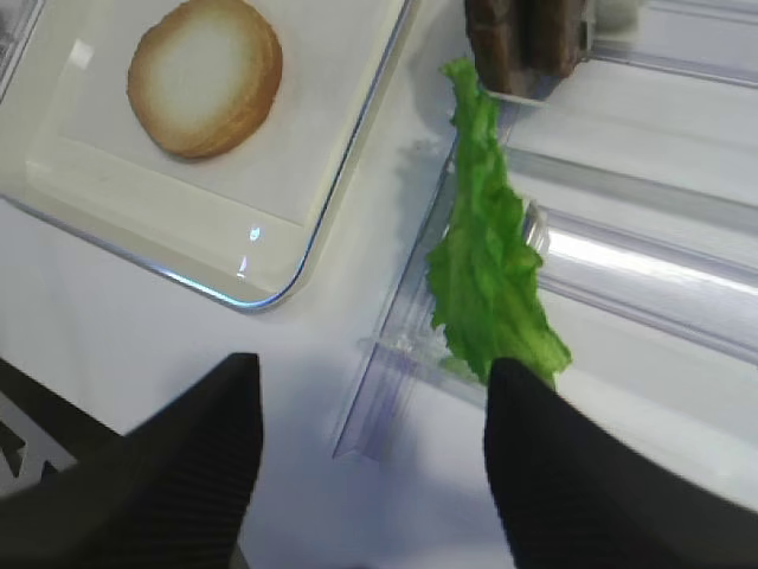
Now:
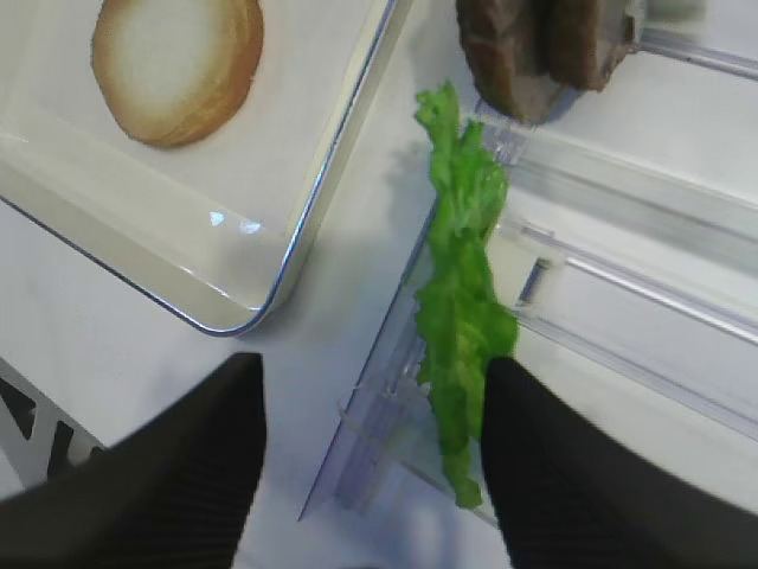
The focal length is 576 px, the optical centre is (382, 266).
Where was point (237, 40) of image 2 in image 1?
[263, 66]
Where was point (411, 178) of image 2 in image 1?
[414, 169]
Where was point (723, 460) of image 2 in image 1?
[688, 365]
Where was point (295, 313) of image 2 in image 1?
[315, 291]
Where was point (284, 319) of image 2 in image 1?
[305, 297]
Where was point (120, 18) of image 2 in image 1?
[155, 54]
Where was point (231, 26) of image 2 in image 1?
[258, 55]
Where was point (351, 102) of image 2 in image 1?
[365, 105]
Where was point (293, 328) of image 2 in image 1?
[313, 305]
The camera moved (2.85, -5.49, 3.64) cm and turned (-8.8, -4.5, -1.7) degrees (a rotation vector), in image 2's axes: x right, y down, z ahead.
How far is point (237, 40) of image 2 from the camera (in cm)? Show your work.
In image 1: (263, 66)
Lens distortion: small
With the camera's turn undone = (263, 66) rotated by (8.8, 4.5, 1.7) degrees = (311, -39)
Disparity in y = -39 - 40 = -79 px
Pixels from centre = -39 - 266 = -305 px
Depth = (focal length * move down - pixels from centre * move ahead) / disparity = (576 * (-5.49) - (-305) * 3.64) / (-79) = (-3162.24 - (-1110.2)) / (-79) = -2052.04 / (-79) = 26.0 cm
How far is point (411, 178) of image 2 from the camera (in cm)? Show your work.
In image 1: (414, 169)
Lens distortion: small
With the camera's turn undone = (414, 169) rotated by (8.8, 4.5, 1.7) degrees = (466, 75)
Disparity in y = 75 - 178 = -103 px
Pixels from centre = 75 - 266 = -191 px
Depth = (focal length * move down - pixels from centre * move ahead) / disparity = (576 * (-5.49) - (-191) * 3.64) / (-103) = (-3162.24 - (-695.24)) / (-103) = -2467 / (-103) = 24.0 cm
